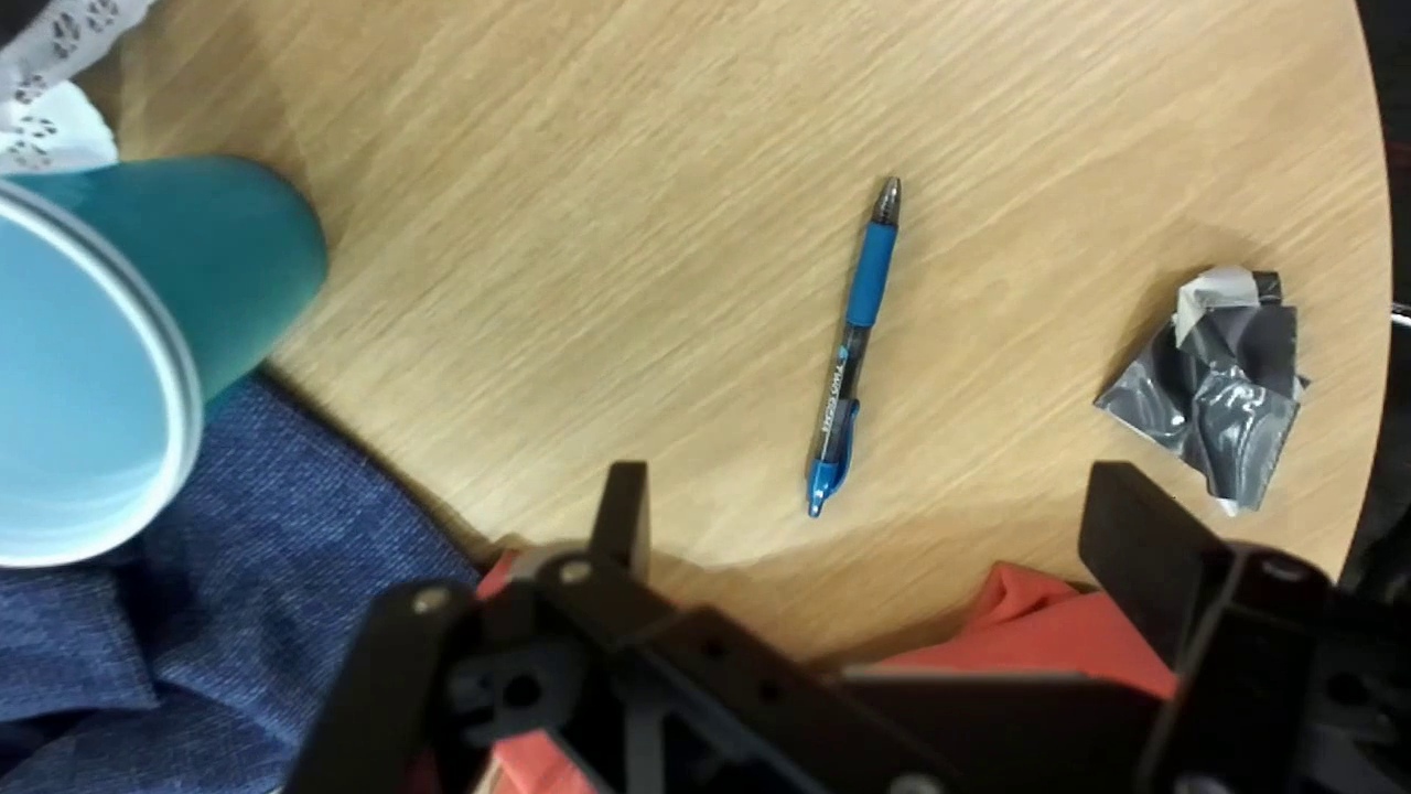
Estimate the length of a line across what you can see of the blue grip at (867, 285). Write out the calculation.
Real size ≈ 3.6 cm
Edge pixels: (858, 325), (883, 225)
Size in the image = √((883 - 858)² + (325 - 225)²) = 103 px
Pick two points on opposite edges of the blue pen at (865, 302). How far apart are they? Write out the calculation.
Real size ≈ 13.4 cm
Edge pixels: (818, 515), (894, 177)
Size in the image = √((894 - 818)² + (515 - 177)²) = 346 px
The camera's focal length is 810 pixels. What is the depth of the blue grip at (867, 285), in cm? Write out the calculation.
Depth = focal length · real size / size in the image = 810 · 3.6 / 103 = 28.3 cm
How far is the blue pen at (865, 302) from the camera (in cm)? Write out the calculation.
Depth = focal length · real size / size in the image = 810 · 13.4 / 346 = 31.4 cm
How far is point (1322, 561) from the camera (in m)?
0.366
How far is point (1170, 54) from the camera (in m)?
0.270
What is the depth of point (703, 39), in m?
0.263
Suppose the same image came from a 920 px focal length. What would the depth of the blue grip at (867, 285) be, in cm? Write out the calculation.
Depth = focal length · real size / size in the image = 920 · 3.6 / 103 = 32.2 cm
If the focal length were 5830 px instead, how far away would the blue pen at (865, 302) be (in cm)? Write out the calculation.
Depth = focal length · real size / size in the image = 5830 · 13.4 / 346 = 225.8 cm
